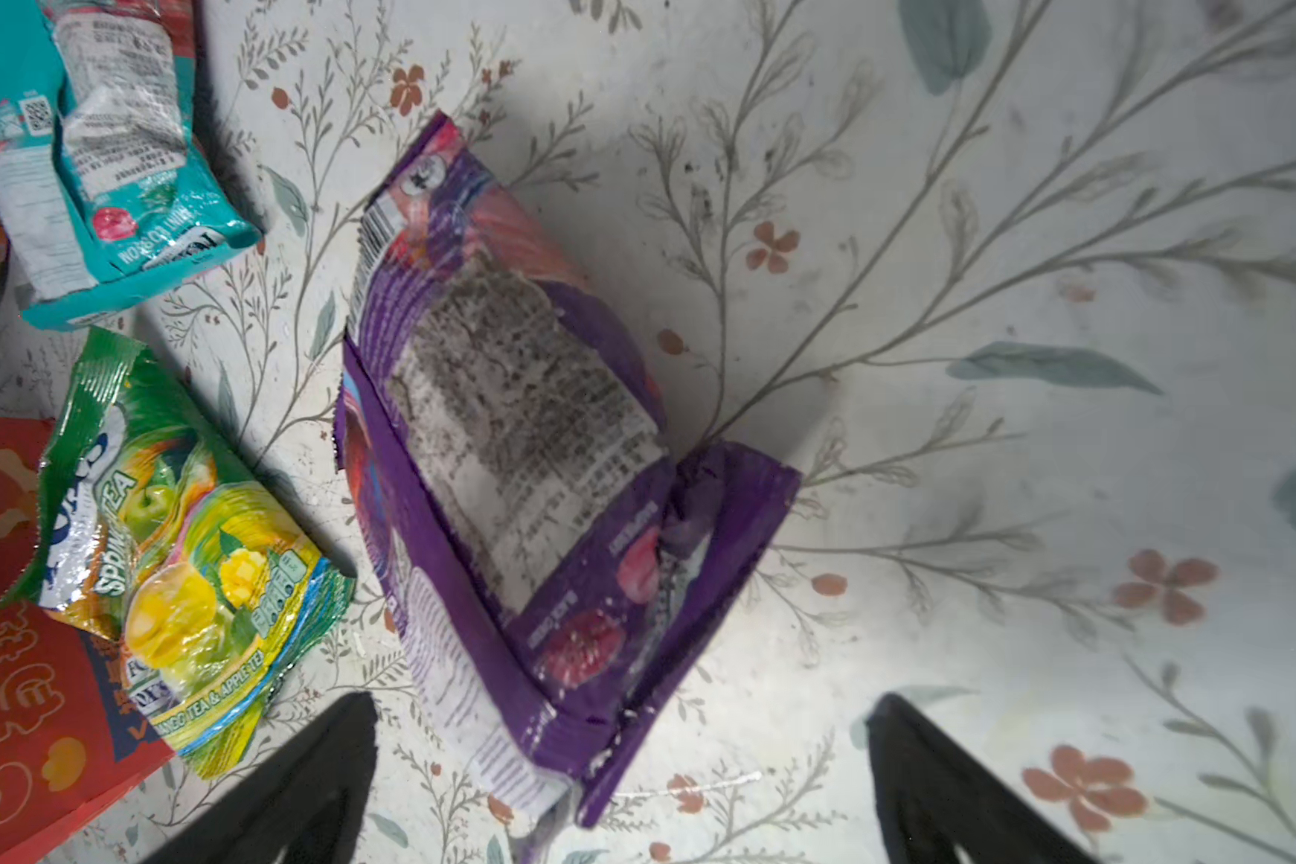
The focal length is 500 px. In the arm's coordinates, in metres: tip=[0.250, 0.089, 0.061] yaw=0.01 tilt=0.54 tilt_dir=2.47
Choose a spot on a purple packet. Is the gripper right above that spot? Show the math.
Purple packet: at (566, 556)
Going straight down, the gripper lands at: (650, 692)
Gap right in the image ≈ -0.013 m
Gap up in the image ≈ 0.030 m
Image right, in the arm's axes = (cos(yaw), sin(yaw)) = (cos(0.01), sin(0.01)) = (1.000, 0.010)
Image up, in the arm's axes = (-sin(yaw), cos(yaw)) = (-0.010, 1.000)
Move = gap right · image right + gap up · image up = -0.013 · (1.000, 0.010) + 0.030 · (-0.010, 1.000) = (-0.013, 0.030) m
New position = tip + move = (0.250, 0.089) + (-0.013, 0.030) = (0.237, 0.119) m
Distance to move = √((-0.013)² + 0.030²) = 0.033 m
Lined up (within 0.02 m)? 0.033 ≥ 0.02, so no
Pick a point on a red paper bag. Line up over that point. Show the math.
Red paper bag: at (45, 742)
Going straight down, the gripper lands at: (650, 692)
Gap right in the image ≈ -0.299 m
Gap up in the image ≈ -0.100 m
Image right, in the arm's axes = (cos(yaw), sin(yaw)) = (cos(0.01), sin(0.01)) = (1.000, 0.010)
Image up, in the arm's axes = (-sin(yaw), cos(yaw)) = (-0.010, 1.000)
Move = gap right · image right + gap up · image up = -0.299 · (1.000, 0.010) + (-0.100) · (-0.010, 1.000) = (-0.298, -0.103) m
New position = tip + move = (0.250, 0.089) + (-0.298, -0.103) = (-0.048, -0.014) m
Distance to move = √((-0.298)² + (-0.103)²) = 0.315 m
Lined up already (within 0.02 m)? 0.315 ≥ 0.02, so no
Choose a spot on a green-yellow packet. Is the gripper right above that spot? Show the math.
Green-yellow packet: at (174, 562)
Going straight down, the gripper lands at: (650, 692)
Gap right in the image ≈ -0.226 m
Gap up in the image ≈ -0.015 m, after correcting for the viewing angle (in raw pixels, the point is above the landing spot)
Image right, in the arm's axes = (cos(yaw), sin(yaw)) = (cos(0.01), sin(0.01)) = (1.000, 0.010)
Image up, in the arm's axes = (-sin(yaw), cos(yaw)) = (-0.010, 1.000)
Move = gap right · image right + gap up · image up = -0.226 · (1.000, 0.010) + (-0.015) · (-0.010, 1.000) = (-0.226, -0.017) m
New position = tip + move = (0.250, 0.089) + (-0.226, -0.017) = (0.024, 0.072) m
Distance to move = √((-0.226)² + (-0.017)²) = 0.227 m
Lined up (within 0.02 m)? 0.227 ≥ 0.02, so no
